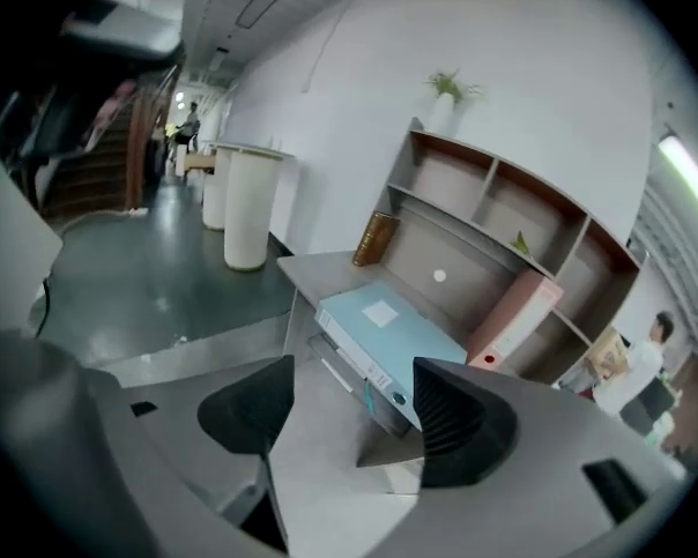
**Question:** Please compute the straight-line distance between the brown book near (376, 238) and the low ledge near (316, 269). [inches]
**Answer:** About 10.1 inches.

**Question:** What's the camera's distance to the brown book near (376, 238) (inches)?
**Answer:** About 25.1 inches.

**Question:** Compute the depth of the light blue binder near (386, 332) in camera coordinates. [inches]
**Answer:** About 13.6 inches.

